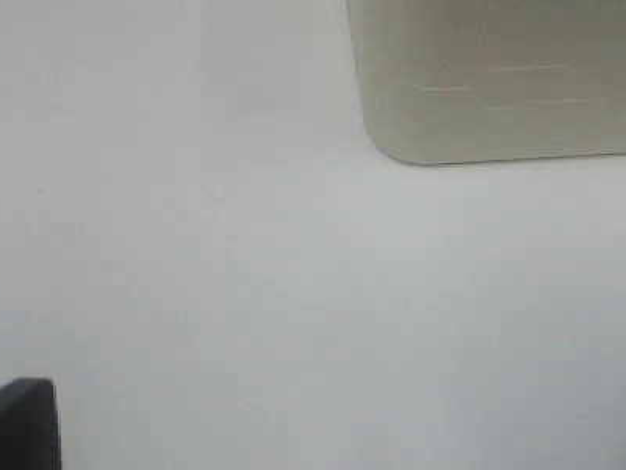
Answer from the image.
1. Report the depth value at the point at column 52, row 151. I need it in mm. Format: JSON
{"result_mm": 428}
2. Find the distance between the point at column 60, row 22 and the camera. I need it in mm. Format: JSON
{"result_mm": 482}
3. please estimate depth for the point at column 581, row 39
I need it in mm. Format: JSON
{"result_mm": 324}
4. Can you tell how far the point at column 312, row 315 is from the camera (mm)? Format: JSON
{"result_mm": 372}
